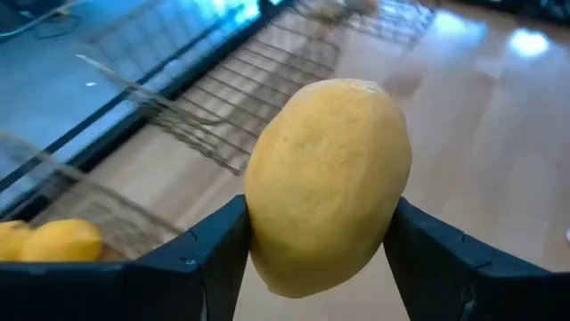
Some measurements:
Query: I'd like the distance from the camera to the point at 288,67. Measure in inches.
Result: 18
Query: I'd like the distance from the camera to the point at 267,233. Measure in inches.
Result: 4
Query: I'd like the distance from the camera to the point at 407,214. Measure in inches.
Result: 4
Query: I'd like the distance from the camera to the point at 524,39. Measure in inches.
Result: 18
